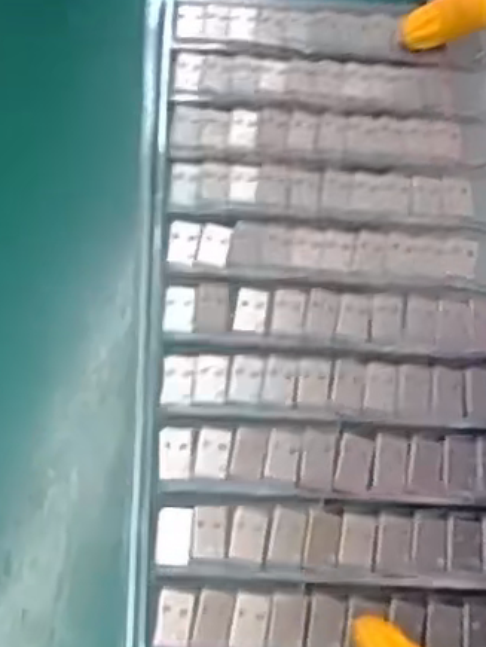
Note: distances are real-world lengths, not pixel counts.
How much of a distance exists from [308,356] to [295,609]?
0.091 meters

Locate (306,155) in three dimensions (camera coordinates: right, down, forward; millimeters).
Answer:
(27, -71, 388)

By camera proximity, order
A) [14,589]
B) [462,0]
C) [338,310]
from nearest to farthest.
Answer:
[14,589], [338,310], [462,0]

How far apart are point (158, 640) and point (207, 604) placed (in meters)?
0.020

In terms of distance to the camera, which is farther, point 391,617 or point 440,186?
point 440,186

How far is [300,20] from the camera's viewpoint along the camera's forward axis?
414 millimetres

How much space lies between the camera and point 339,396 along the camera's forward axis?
352mm

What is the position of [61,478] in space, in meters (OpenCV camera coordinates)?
(-0.066, 0.056, 0.336)

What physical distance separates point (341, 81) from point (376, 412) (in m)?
0.149

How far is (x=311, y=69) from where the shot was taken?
1.328 ft

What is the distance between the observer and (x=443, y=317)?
37.0 centimetres

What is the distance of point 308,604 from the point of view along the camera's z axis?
32.1cm

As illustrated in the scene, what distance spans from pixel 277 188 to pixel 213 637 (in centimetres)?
17.4

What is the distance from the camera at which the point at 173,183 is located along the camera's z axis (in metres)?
0.376

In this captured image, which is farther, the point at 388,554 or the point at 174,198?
the point at 174,198

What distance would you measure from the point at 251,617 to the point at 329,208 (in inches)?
6.36

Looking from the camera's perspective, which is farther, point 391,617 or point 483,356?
point 483,356

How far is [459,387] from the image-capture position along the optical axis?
36.2 cm

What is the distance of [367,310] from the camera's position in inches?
14.40

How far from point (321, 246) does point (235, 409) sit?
3.05 inches

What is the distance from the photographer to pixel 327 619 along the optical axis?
32.1 cm

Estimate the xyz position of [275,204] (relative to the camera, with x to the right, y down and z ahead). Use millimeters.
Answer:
(13, -49, 377)

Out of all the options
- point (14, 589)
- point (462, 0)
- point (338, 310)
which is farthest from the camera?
point (462, 0)
